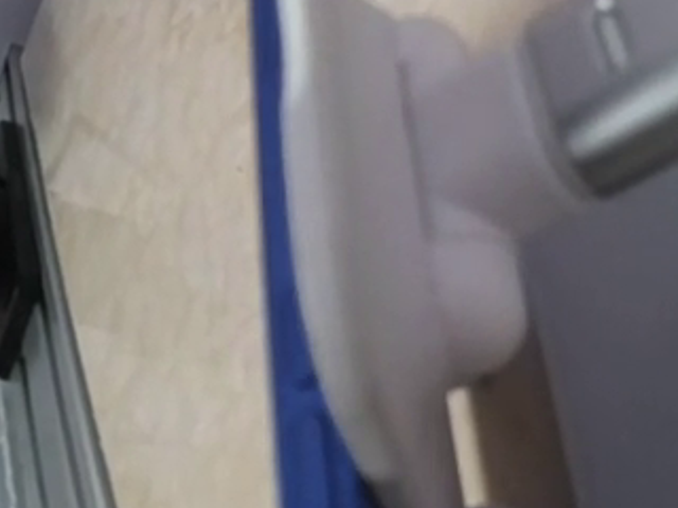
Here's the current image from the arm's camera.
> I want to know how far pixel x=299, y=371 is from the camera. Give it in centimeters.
Approx. 9.7 centimeters
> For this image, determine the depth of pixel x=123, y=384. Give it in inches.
Approx. 13.2 inches
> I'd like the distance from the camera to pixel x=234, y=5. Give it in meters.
Approx. 0.332 meters
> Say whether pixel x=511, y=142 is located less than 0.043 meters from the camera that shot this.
No
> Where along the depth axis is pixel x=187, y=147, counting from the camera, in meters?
Approx. 0.336 meters
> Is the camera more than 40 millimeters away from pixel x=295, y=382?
Yes
